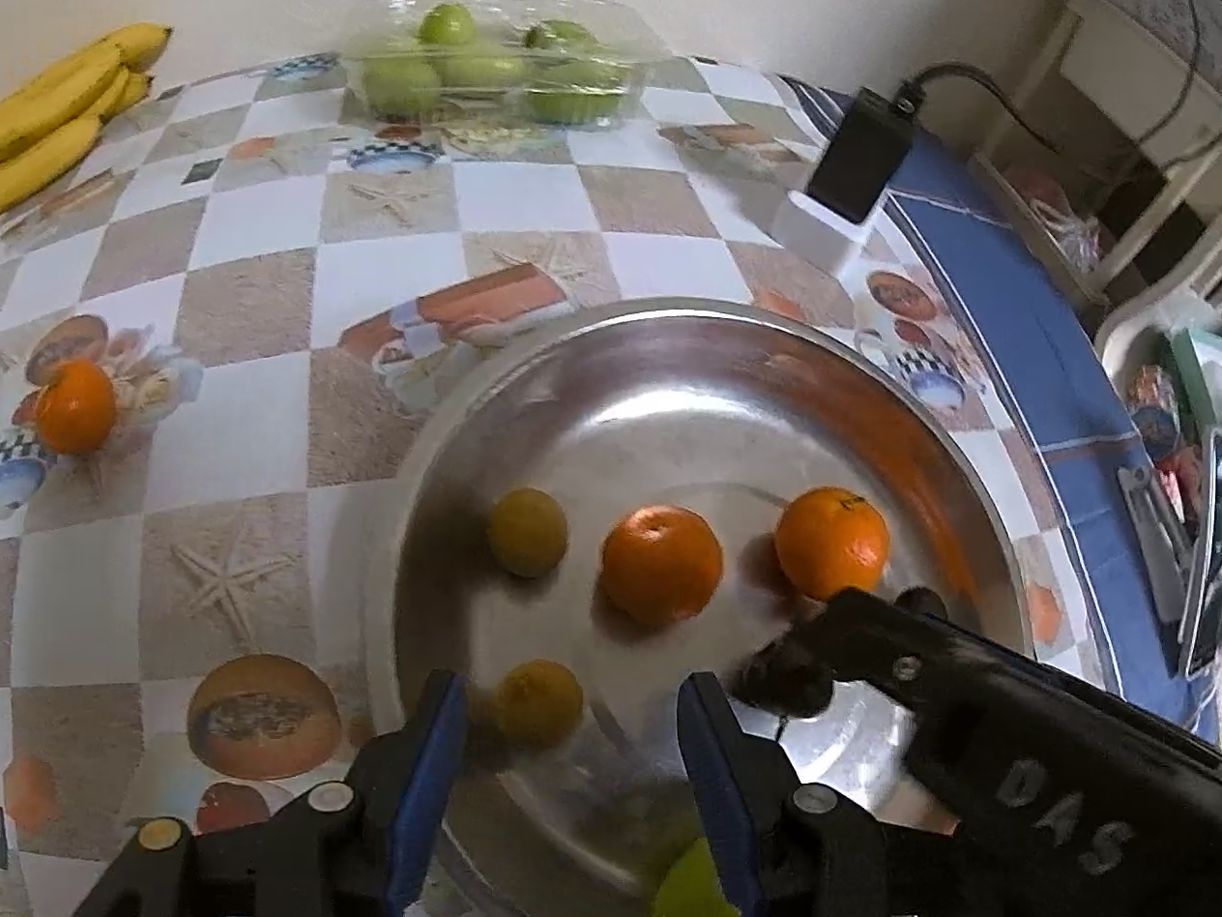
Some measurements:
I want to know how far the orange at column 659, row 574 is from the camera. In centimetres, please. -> Approximately 16.9 cm.
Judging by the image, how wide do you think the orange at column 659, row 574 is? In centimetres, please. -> Approximately 3.6 cm.
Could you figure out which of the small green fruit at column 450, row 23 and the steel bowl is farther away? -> The small green fruit.
